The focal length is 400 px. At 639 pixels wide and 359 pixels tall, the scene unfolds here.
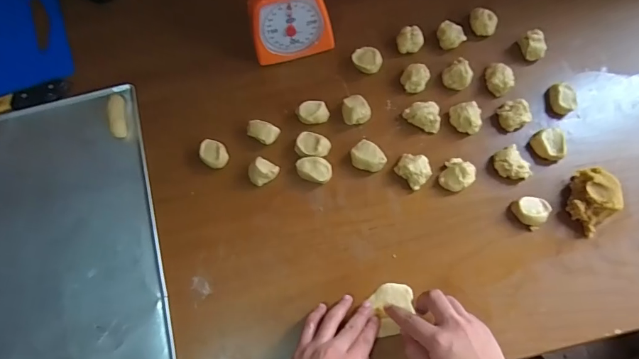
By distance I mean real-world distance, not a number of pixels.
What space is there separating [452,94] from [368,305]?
0.34 m

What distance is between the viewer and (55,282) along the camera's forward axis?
548 mm

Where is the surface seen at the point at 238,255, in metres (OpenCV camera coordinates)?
(-0.112, 0.105, 0.558)

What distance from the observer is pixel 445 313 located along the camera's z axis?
17.48 inches

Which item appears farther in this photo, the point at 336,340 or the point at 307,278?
the point at 307,278

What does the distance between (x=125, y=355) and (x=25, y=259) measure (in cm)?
19.9

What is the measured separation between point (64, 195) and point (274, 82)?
35.0 cm

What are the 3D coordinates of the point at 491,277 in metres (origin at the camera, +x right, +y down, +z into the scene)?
(0.225, 0.128, 0.523)

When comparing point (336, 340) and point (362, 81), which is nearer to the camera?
point (336, 340)

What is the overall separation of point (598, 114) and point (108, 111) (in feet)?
2.39

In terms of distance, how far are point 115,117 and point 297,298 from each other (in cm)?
37.8

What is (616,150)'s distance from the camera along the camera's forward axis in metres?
0.58

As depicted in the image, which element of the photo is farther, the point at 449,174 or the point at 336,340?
the point at 449,174

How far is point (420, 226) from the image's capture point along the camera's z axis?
547mm

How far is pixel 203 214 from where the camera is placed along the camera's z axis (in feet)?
1.86

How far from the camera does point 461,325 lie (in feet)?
1.42

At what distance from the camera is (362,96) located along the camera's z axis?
602mm

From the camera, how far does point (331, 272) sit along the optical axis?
543 mm

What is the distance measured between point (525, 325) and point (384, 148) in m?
0.29

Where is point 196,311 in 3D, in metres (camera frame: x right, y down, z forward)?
(-0.163, 0.175, 0.529)

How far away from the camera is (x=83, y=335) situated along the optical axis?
525 mm
